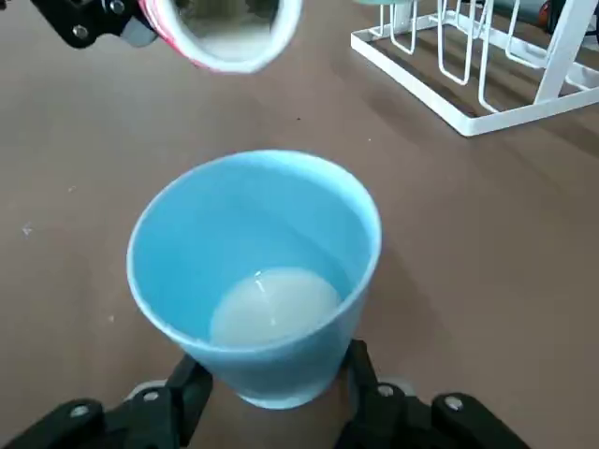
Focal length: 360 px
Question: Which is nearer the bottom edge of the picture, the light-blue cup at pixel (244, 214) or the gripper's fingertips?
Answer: the gripper's fingertips

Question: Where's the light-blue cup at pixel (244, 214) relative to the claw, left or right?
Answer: left

